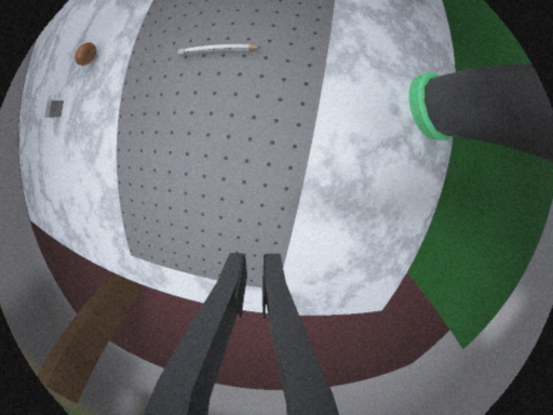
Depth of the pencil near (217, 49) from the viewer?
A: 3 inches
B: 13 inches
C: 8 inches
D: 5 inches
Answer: D
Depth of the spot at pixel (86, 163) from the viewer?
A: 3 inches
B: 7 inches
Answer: B
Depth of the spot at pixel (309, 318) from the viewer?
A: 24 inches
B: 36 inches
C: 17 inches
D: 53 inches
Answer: D
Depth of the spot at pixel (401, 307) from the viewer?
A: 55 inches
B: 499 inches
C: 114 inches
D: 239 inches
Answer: A
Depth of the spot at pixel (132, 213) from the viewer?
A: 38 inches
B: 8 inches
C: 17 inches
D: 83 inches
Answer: B
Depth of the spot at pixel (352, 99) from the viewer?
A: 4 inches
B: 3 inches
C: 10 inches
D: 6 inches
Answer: D
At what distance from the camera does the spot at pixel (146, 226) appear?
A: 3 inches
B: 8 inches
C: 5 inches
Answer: B
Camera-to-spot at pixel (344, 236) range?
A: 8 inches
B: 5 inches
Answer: A
